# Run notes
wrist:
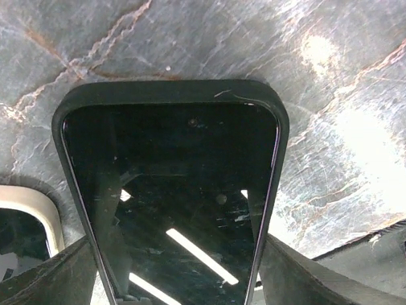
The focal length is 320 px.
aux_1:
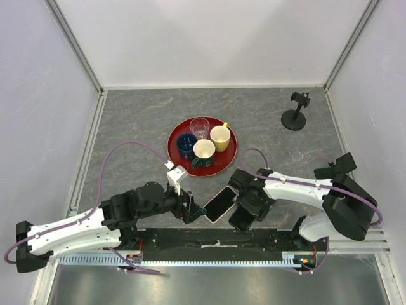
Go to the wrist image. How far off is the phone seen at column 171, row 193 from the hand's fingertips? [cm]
4.2 centimetres
